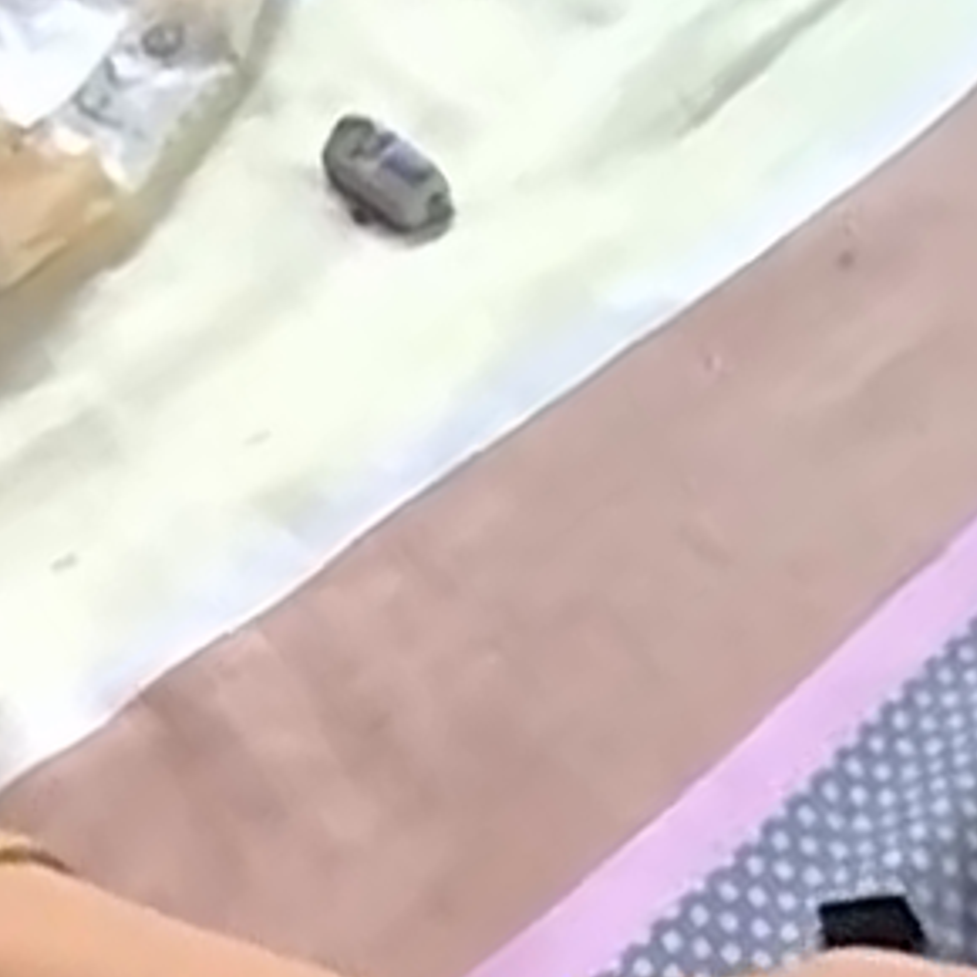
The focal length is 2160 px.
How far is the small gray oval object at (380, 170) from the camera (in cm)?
45.6
